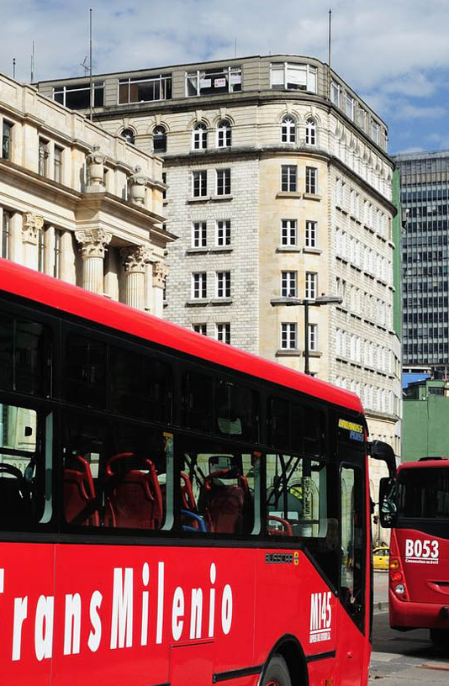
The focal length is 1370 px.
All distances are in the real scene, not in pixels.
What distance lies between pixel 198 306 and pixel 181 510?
2814 inches

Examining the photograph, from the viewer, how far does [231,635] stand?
27.4 feet

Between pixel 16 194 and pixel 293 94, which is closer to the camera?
pixel 16 194

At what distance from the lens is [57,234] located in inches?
2351

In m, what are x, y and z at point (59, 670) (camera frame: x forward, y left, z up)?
(6.17, 0.75, -1.48)

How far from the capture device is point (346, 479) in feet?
36.0

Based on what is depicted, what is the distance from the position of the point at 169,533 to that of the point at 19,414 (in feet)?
5.62

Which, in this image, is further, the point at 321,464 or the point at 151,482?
the point at 321,464

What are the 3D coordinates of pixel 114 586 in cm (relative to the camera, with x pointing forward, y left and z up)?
(675, 54, -120)

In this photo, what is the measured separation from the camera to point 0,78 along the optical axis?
179 feet

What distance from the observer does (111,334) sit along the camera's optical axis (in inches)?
274

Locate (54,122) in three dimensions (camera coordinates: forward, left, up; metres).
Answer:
(59.31, 7.33, 9.50)

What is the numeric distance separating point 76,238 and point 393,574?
43070mm

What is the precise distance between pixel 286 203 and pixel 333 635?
6943cm

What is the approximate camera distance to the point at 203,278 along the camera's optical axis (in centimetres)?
7932

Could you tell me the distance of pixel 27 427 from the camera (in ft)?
20.1

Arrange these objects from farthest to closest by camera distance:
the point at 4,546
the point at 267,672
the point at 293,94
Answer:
the point at 293,94 → the point at 267,672 → the point at 4,546

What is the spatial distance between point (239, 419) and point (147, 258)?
57039mm

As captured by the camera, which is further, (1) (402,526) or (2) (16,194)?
(2) (16,194)

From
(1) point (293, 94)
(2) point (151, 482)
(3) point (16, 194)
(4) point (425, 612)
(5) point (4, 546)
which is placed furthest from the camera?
(1) point (293, 94)

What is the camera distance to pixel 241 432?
8613 mm

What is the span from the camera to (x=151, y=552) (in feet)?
23.7

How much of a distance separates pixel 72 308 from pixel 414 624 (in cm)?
1392
